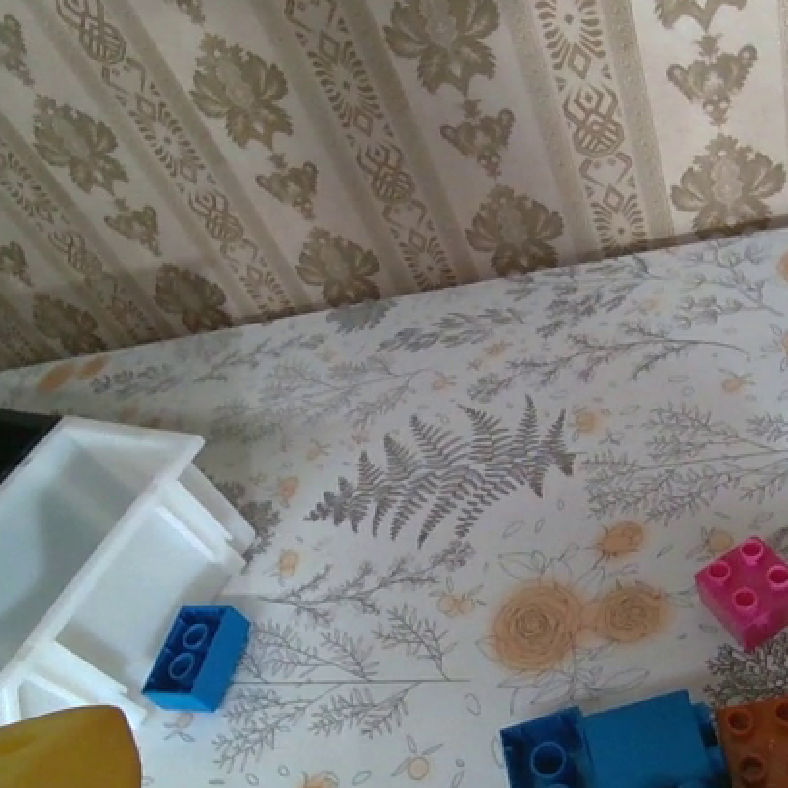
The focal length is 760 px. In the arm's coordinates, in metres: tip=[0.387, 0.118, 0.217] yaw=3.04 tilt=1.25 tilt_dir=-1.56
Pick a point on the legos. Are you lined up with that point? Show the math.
Legos: pixel (651, 763)
Where the gripper would land, going straight down: below the picture
Error right in the picture ≈ -0.006 m
Error up in the picture ≈ 0.064 m
Picture right, in the arm's axes = (cos(yaw), sin(yaw)) = (cos(3.04), sin(3.04)) = (-0.995, 0.101)
Picture up, in the arm's axes = (-sin(yaw), cos(yaw)) = (-0.101, -0.995)
Move = error right × picture right + error up × picture up = -0.006 × (-0.995, 0.101) + 0.064 × (-0.101, -0.995) = (0.000, -0.064) m
Goal = tip + move = (0.387, 0.118) + (0.000, -0.064) = (0.387, 0.054) m
Length of the move = √(0.000² + (-0.064)²) = 0.064 m
Lined up (within 0.02 m)? 0.064 ≥ 0.02, so no
